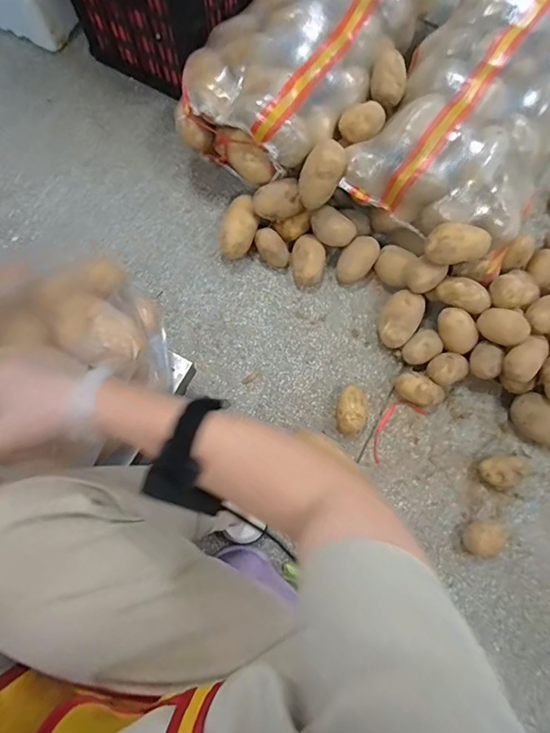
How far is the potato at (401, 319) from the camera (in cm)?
81.6
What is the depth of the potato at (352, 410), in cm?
76.7
